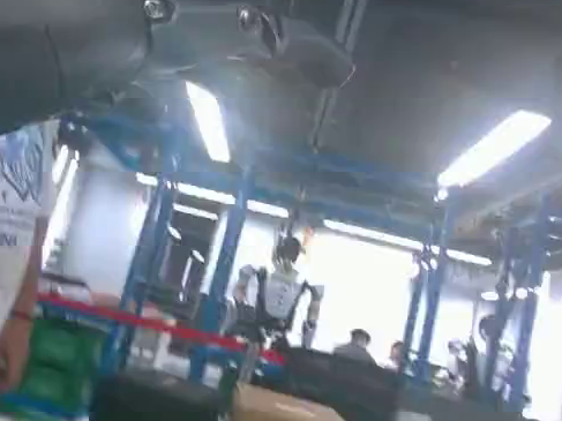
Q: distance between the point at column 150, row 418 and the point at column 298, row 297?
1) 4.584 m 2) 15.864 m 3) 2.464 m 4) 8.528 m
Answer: 3
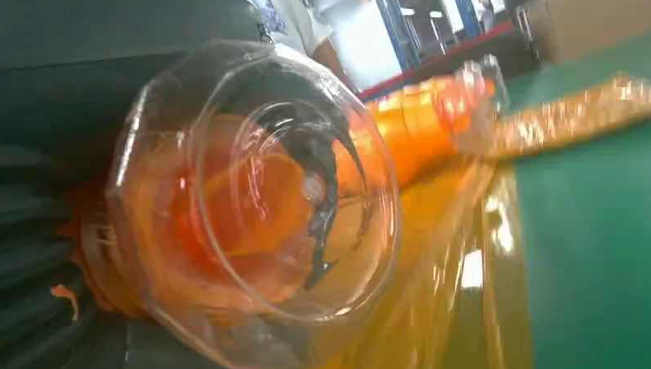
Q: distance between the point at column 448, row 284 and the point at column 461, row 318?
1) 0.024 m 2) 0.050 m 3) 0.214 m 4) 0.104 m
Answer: 1
